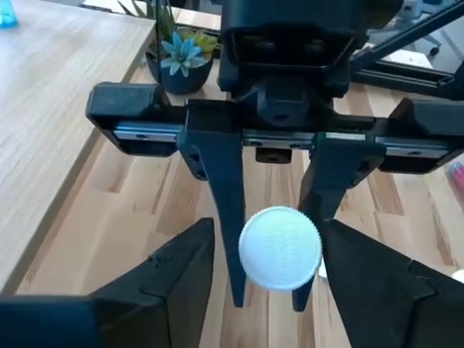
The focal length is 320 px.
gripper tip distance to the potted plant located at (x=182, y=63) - 38cm.
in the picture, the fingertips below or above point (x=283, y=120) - Below.
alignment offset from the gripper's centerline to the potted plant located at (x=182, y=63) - Left 10cm, then up 5cm.
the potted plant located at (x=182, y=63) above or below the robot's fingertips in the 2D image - Above.
